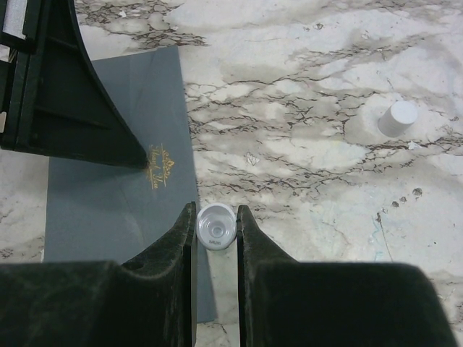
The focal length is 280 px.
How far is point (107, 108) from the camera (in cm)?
18.0
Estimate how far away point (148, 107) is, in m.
0.23
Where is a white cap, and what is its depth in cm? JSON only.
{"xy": [401, 115], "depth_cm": 20.2}
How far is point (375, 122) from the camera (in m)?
0.22
